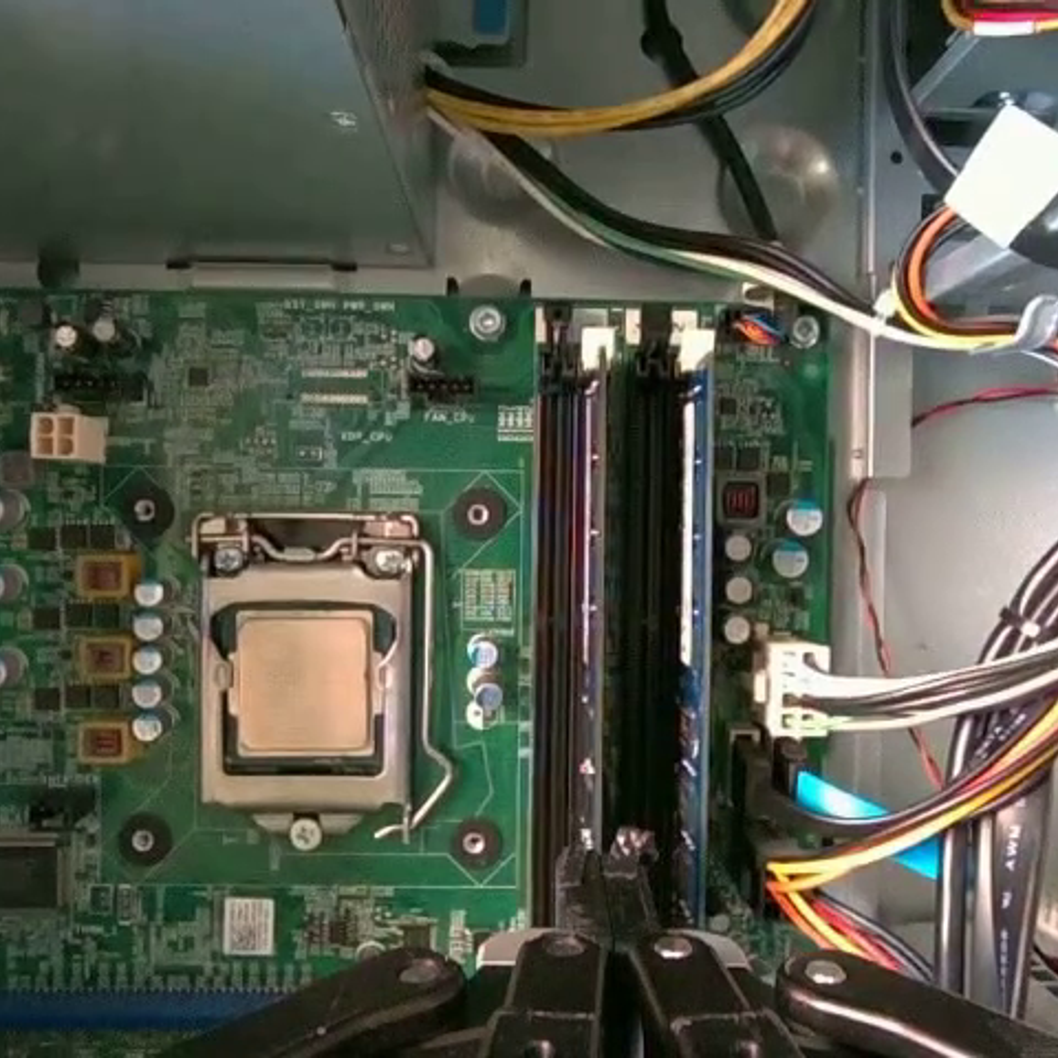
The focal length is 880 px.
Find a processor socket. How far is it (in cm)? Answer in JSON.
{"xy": [305, 686], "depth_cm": 19.3}
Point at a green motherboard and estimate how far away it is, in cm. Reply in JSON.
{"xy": [69, 554], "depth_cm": 19.7}
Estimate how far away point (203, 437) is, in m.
0.197
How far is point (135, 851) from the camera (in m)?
0.197
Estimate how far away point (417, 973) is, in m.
0.096
